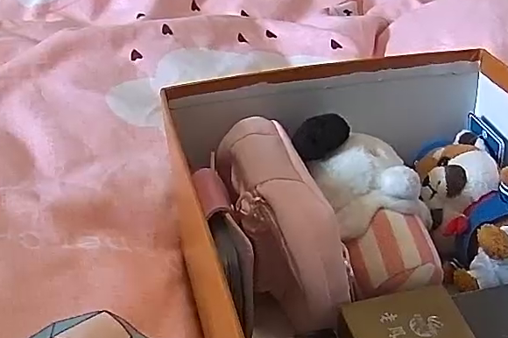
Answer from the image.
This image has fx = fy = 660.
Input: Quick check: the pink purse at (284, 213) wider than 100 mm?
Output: no
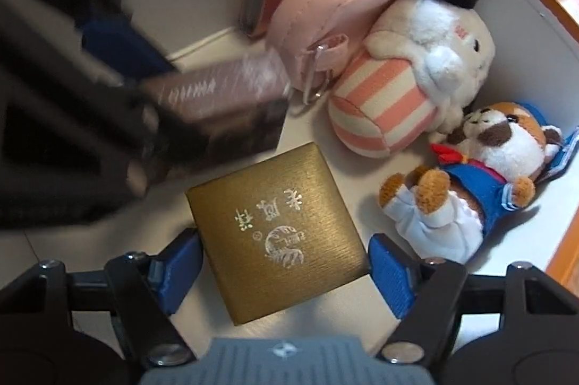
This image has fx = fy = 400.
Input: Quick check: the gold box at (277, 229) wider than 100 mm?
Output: no
